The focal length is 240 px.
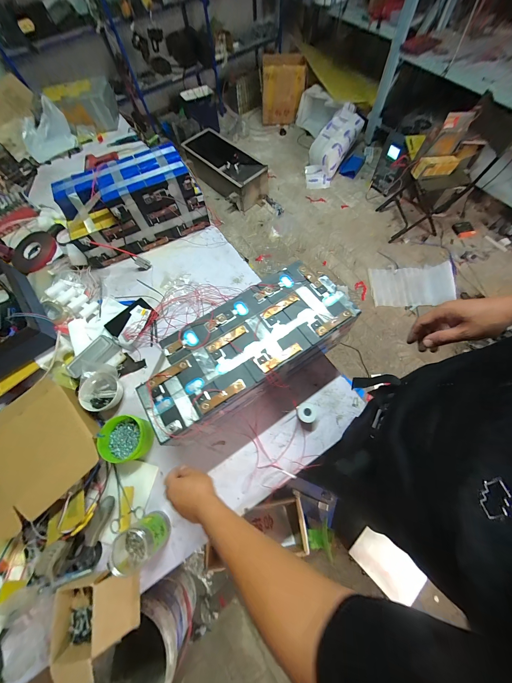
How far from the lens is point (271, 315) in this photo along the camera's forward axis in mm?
599

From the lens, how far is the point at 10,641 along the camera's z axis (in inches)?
21.61

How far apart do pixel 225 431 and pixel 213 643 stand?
1.13 meters

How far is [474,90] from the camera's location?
4.587 ft

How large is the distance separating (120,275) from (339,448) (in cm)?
96.4

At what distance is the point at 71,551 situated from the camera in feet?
1.88

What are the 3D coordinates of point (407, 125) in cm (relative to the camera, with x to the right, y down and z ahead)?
(102.7, -146.8, 162.7)

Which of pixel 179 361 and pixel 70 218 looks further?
pixel 70 218

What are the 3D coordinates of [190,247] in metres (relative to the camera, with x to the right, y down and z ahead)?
(-0.264, -0.377, 0.961)

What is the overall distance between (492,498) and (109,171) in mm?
1171

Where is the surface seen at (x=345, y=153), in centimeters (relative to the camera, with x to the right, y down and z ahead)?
(77.6, -163.3, 207.8)

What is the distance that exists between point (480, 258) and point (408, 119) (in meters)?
1.09

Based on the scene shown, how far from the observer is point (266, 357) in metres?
0.56

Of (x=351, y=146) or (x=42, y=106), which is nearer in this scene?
(x=42, y=106)

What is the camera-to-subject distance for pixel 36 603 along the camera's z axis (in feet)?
1.80

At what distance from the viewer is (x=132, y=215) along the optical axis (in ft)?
2.77

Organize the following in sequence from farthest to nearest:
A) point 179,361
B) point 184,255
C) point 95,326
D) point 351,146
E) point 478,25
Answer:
1. point 351,146
2. point 478,25
3. point 184,255
4. point 95,326
5. point 179,361

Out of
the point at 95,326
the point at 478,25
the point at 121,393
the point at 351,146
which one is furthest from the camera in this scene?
the point at 351,146

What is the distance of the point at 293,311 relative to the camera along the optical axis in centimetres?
60.4

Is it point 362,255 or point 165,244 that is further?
point 362,255

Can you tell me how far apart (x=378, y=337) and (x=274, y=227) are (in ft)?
3.84

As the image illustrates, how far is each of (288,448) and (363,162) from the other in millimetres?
2533

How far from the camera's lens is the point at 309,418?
64.2cm
